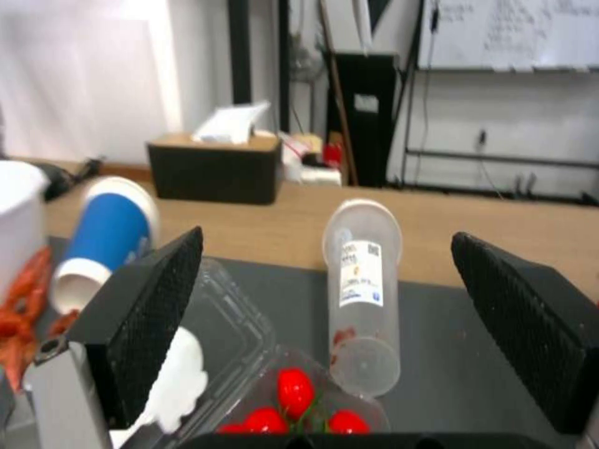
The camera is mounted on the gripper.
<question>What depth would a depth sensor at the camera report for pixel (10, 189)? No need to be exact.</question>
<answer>Approximately 399 mm.</answer>
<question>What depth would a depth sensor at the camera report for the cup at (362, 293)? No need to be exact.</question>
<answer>Approximately 262 mm.</answer>
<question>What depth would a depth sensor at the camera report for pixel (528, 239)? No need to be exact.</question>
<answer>Approximately 476 mm.</answer>
